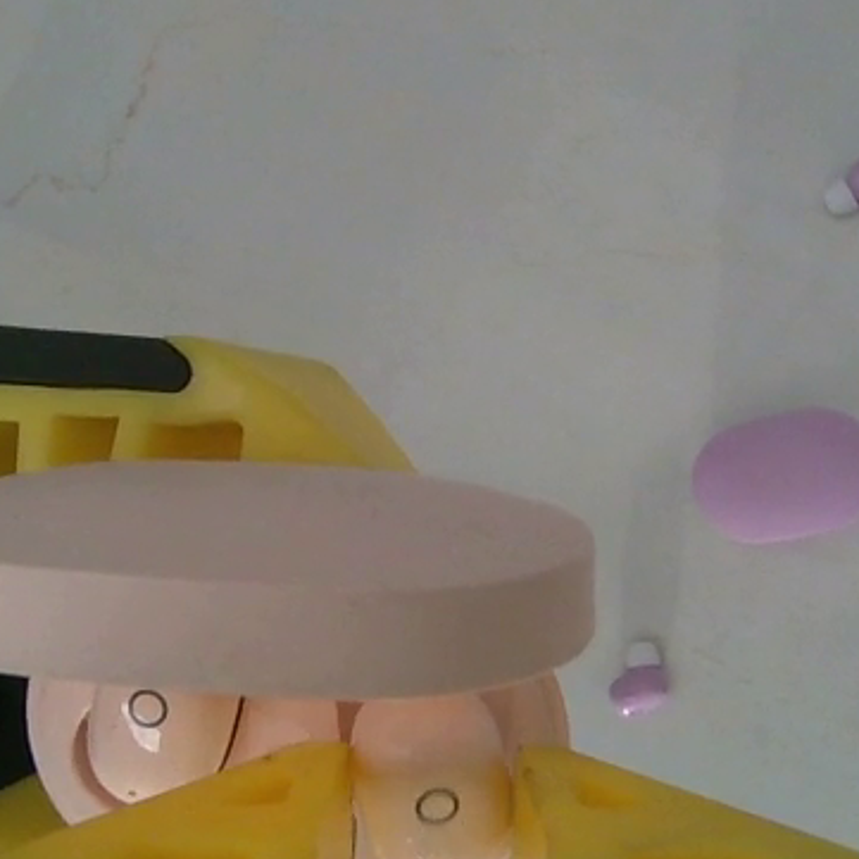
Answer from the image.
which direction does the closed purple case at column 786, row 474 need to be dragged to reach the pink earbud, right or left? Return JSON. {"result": "left"}
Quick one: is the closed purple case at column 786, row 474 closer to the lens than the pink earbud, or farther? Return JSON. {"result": "farther"}
